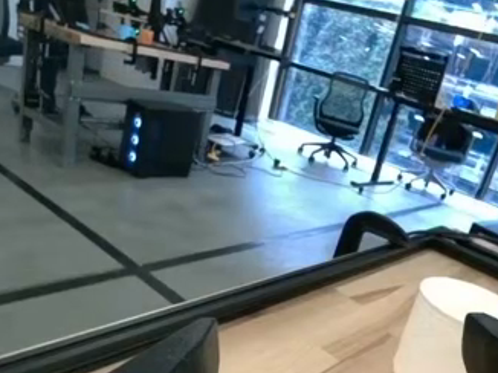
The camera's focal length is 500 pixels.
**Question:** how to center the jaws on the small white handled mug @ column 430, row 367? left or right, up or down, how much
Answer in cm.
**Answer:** right: 9.5 cm; down: 16.0 cm

